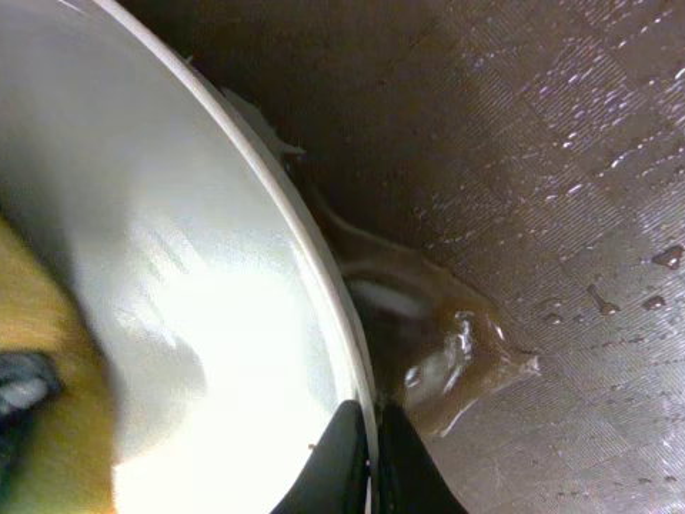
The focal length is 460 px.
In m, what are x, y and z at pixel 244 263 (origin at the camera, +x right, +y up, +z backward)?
(-0.020, -0.001, -0.097)

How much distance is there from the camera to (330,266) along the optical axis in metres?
0.090

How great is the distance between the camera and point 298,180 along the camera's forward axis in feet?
0.290

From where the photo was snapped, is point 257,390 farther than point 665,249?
Yes

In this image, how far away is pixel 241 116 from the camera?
8.8cm

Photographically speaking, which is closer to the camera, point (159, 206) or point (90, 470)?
point (159, 206)

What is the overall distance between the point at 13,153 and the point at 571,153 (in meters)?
0.116

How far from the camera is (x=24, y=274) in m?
0.120

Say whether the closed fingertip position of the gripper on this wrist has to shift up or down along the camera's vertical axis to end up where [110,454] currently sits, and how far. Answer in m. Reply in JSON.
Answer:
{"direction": "down", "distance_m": 0.020}

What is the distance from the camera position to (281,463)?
0.114 m

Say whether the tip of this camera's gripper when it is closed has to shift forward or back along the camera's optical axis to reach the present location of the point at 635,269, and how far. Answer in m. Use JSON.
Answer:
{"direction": "back", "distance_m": 0.020}

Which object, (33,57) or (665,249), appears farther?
(33,57)

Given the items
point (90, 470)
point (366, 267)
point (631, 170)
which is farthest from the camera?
point (90, 470)

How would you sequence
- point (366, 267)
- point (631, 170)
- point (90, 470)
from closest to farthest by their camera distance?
point (631, 170), point (366, 267), point (90, 470)

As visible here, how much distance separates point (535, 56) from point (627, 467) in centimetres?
8.0

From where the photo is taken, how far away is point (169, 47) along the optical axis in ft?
0.284

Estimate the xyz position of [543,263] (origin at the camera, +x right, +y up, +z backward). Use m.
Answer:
(0.035, -0.001, -0.079)

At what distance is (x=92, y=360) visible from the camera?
0.406ft

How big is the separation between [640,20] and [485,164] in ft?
0.096

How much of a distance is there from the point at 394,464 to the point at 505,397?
35mm

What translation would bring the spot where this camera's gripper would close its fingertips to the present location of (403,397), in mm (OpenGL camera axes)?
(7, 5, -2)

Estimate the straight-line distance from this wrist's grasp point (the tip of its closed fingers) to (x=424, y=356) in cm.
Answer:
1.8

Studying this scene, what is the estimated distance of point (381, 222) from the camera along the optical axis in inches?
3.38

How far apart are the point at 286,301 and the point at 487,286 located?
0.041m

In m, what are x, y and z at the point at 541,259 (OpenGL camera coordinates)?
(0.035, 0.000, -0.079)

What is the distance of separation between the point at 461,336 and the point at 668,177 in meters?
0.044

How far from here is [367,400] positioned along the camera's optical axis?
89 millimetres
